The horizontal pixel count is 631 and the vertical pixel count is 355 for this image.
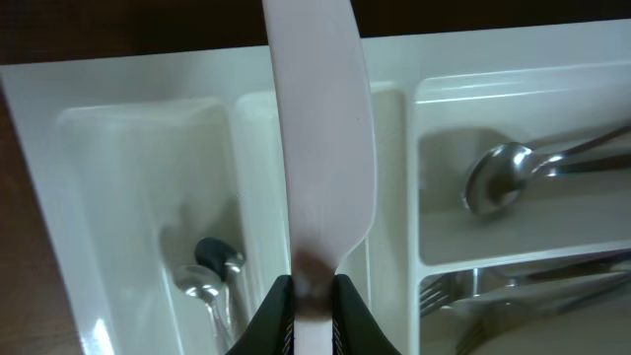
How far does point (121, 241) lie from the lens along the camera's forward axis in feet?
0.609

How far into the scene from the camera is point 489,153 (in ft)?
0.633

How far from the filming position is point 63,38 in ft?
0.572

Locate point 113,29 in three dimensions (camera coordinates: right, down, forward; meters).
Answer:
(-0.112, -0.083, 0.175)

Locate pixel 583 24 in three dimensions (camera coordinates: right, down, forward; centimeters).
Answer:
(12.2, -7.1, 14.5)

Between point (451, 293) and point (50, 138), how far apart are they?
0.813 feet

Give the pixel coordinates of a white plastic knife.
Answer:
(317,148)

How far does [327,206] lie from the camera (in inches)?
3.55

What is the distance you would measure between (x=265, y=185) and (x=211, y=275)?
68mm

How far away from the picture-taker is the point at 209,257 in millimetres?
199

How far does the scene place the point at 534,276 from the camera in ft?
0.731

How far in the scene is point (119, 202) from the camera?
18.4 cm

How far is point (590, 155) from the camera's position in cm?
20.4

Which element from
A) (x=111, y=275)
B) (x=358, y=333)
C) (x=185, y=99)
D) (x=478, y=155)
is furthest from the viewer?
(x=478, y=155)

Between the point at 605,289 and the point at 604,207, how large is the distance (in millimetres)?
83

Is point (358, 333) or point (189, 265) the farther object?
point (189, 265)

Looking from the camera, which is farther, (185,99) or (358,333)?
(185,99)

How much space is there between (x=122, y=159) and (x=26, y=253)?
0.093 metres
